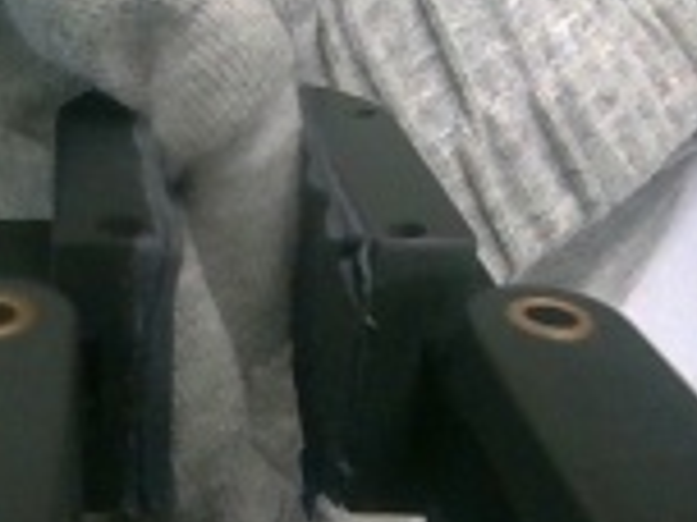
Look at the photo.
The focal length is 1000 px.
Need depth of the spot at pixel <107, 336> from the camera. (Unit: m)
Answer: about 0.080 m
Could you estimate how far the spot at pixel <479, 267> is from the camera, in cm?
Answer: about 8.4 cm
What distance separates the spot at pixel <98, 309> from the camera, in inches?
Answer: about 3.1 in
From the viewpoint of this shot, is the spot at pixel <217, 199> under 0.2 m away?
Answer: yes
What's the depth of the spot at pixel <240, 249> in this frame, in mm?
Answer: about 99 mm
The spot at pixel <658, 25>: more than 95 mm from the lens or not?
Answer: yes
